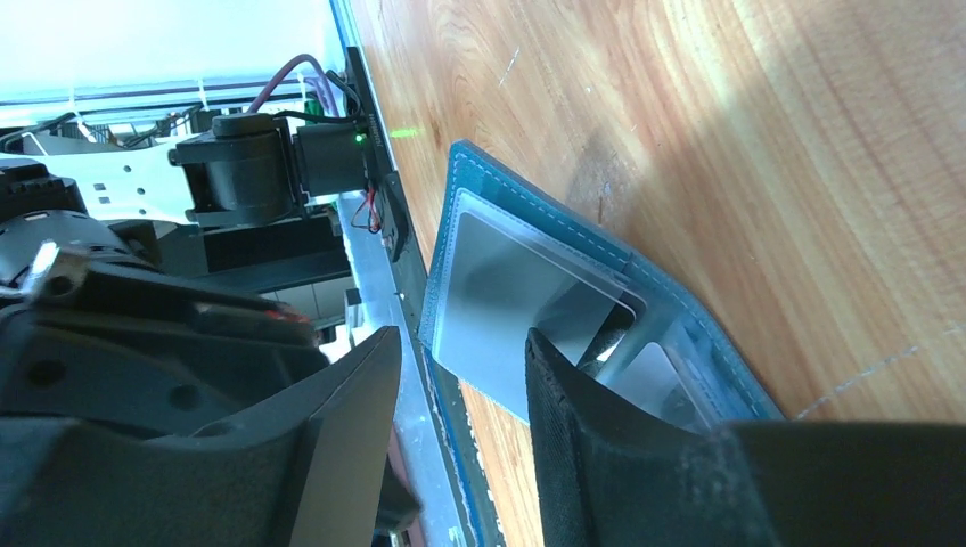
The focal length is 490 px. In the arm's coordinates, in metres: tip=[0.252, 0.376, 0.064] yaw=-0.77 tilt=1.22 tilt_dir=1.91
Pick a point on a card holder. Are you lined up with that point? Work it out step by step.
Card holder: at (531, 268)
Where the gripper would land if lowered vertically: (494, 327)
Offset right in the picture ≈ 0.015 m
Offset up in the picture ≈ 0.025 m
Picture right, in the arm's axes = (cos(yaw), sin(yaw)) = (cos(-0.77), sin(-0.77)) = (0.718, -0.696)
Picture up, in the arm's axes = (-sin(yaw), cos(yaw)) = (0.696, 0.718)
Move = offset right × picture right + offset up × picture up = 0.015 × (0.718, -0.696) + 0.025 × (0.696, 0.718) = (0.028, 0.008) m
Goal = tip + move = (0.252, 0.376) + (0.028, 0.008) = (0.280, 0.384) m
Distance to move = √(0.028² + 0.008²) = 0.029 m
Lined up (within 0.02 m)? 0.029 ≥ 0.02, so no
